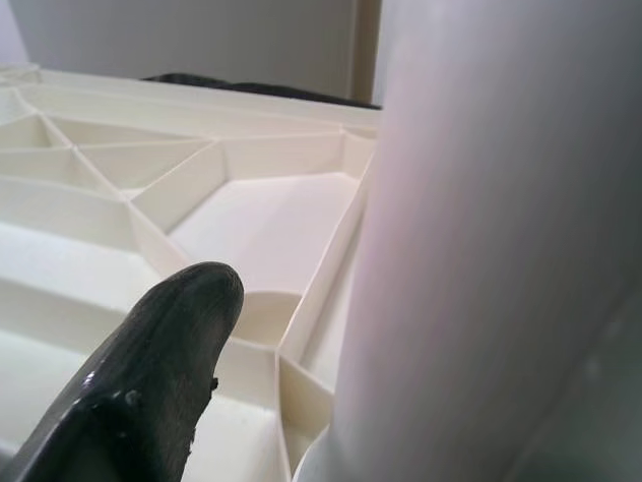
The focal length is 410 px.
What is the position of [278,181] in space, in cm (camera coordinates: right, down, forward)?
(-3.0, -4.2, 29.2)

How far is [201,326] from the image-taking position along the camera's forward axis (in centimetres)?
7.6

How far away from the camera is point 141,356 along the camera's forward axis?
62mm

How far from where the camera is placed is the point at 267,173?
296 millimetres

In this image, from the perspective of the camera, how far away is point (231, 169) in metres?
0.290

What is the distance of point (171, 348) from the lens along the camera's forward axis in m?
0.066

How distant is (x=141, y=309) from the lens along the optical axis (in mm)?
72

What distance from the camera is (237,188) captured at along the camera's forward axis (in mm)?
280

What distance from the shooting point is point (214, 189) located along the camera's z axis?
278mm

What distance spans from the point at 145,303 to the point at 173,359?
1.4cm

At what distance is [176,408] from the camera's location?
6.5 cm

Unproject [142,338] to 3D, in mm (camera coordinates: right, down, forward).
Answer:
(-28, 15, 64)

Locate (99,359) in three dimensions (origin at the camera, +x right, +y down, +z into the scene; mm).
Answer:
(-34, 18, 63)
